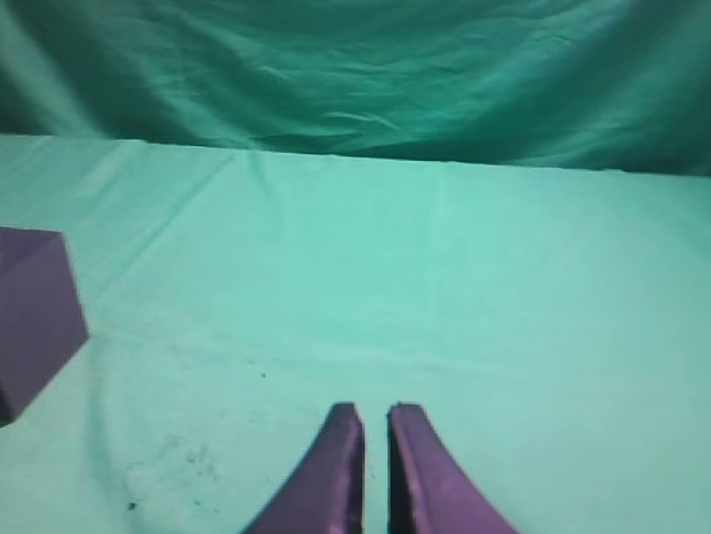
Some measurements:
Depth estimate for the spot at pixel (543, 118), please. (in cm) Looks like 70 cm.
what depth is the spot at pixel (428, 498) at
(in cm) The camera is 8 cm from the spot at pixel (428, 498).
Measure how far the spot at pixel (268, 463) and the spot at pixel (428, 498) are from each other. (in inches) I'd say 11 in.
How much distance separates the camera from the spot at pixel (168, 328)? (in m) Maybe 0.46 m.
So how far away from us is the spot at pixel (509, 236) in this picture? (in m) The depth is 0.56 m.
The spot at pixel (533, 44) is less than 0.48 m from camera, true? no
